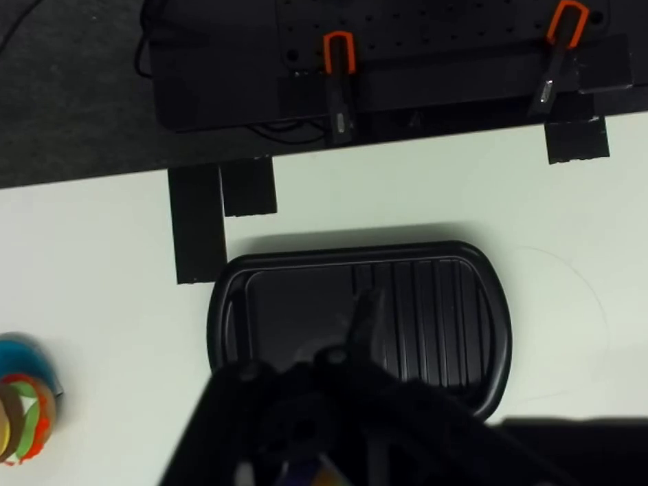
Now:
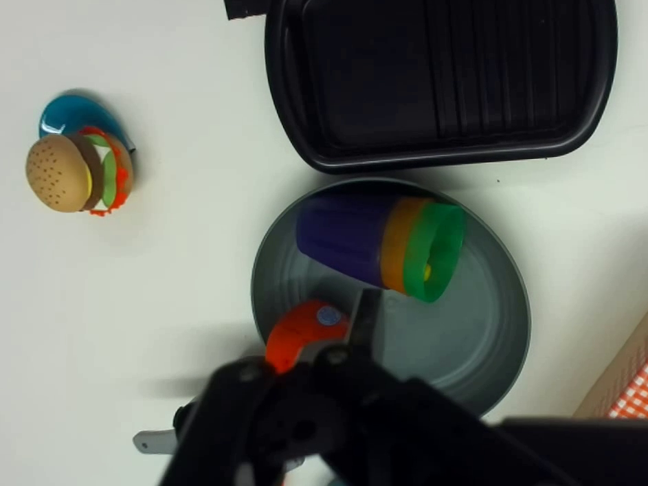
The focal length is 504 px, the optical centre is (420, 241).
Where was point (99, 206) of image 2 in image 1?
[10, 458]
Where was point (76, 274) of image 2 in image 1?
out of view
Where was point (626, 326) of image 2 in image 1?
out of view
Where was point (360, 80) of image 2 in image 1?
[293, 343]
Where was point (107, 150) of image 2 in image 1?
[33, 401]
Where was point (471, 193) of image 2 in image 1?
hidden
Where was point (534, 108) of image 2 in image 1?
[447, 377]
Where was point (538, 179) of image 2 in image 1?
hidden
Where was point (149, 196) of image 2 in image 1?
[67, 439]
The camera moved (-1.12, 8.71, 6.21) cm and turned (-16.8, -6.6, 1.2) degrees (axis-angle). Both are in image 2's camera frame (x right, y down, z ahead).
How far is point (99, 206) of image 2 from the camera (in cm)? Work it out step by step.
Match in image 1: (10, 458)
Lens distortion: small
Corrected for the turn = (10, 458) rotated by (16.8, 6.6, -1.2) degrees = (126, 295)
Shift in y = 295 - 206 = 89 px
Pixels from centre = 295 - 241 = 54 px
Depth = (focal length · move down - pixels from centre · move ahead) / shift = (504 · 8.71 - 54 · 6.21) / 89 = (4389.84 - 335.34) / 89 = 4054.5 / 89 = 45.6 cm
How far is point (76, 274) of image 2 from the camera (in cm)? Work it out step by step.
Match in image 1: out of view, so can't triangulate
Depth ≈ 55.1 cm
